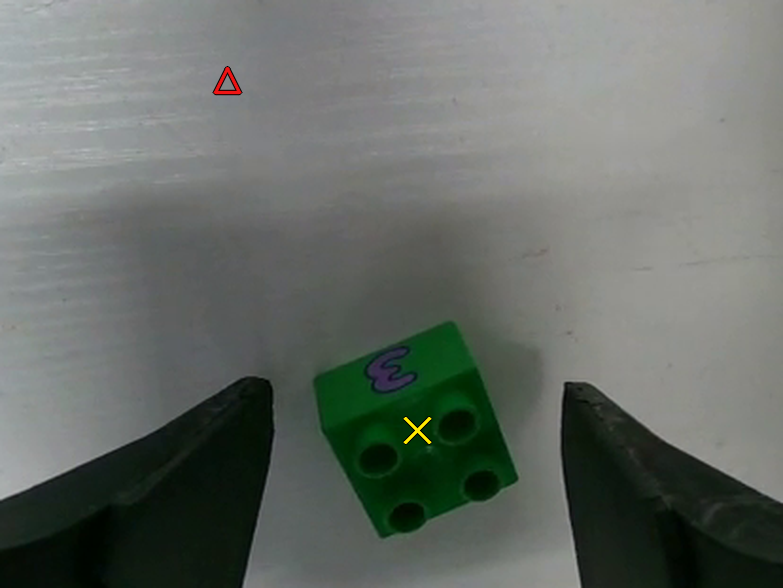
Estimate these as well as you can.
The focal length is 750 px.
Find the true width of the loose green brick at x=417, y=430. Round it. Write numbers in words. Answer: Three centimetres
